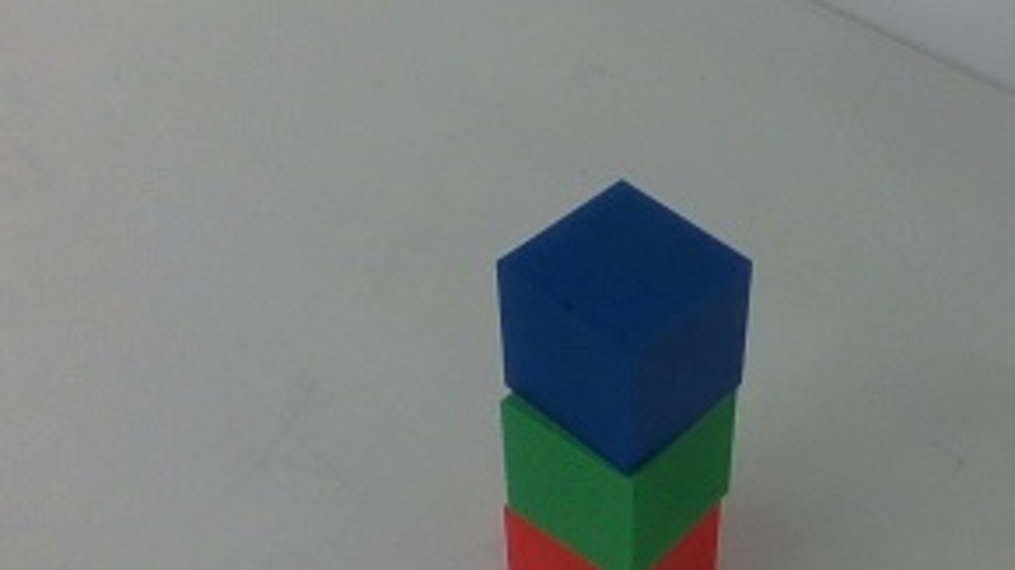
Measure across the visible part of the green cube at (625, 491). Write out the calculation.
Physical size: about 6.7 cm
Edges: (509, 491), (726, 491)
Size in pixels = 726 - 509 = 217 px
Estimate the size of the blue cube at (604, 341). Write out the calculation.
Physical size: about 6.6 cm
Edges: (550, 414), (693, 223)
Size in pixels = sqrt((693 - 550)^2 + (414 - 223)^2) = 239 px
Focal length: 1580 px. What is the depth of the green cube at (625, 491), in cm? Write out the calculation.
Depth = focal length * physical size / size in pixels = 1580 * 6.7 / 217 = 48.8 cm
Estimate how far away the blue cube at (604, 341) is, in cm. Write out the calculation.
Depth = focal length * physical size / size in pixels = 1580 * 6.6 / 239 = 43.6 cm
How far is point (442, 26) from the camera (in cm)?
74.7
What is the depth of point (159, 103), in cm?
69.9
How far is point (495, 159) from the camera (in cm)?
68.3
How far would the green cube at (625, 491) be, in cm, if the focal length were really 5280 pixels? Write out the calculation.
Depth = focal length * physical size / size in pixels = 5280 * 6.7 / 217 = 163.0 cm
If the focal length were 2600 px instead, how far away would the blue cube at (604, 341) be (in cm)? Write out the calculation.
Depth = focal length * physical size / size in pixels = 2600 * 6.6 / 239 = 71.8 cm
